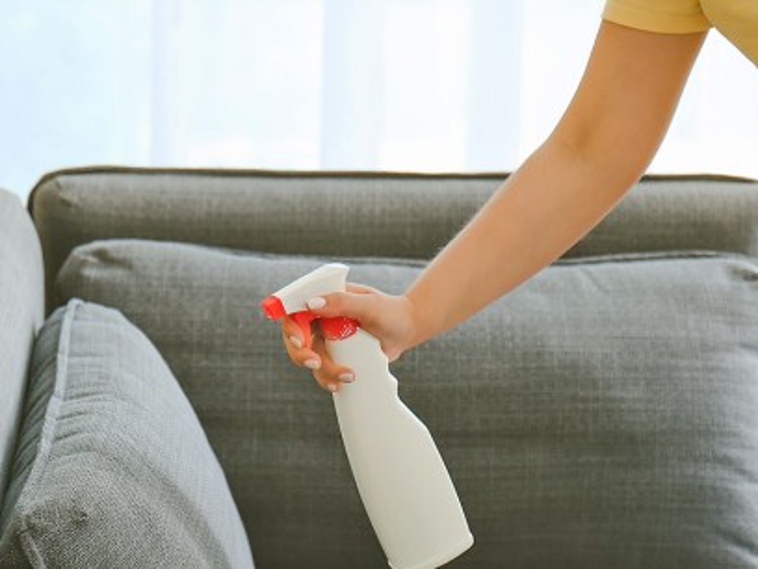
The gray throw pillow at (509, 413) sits 2.4 m from the camera.
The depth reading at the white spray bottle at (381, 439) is 2.1 m.
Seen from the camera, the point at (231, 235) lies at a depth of 2.6 m.
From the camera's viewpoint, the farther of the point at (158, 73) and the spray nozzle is the point at (158, 73).
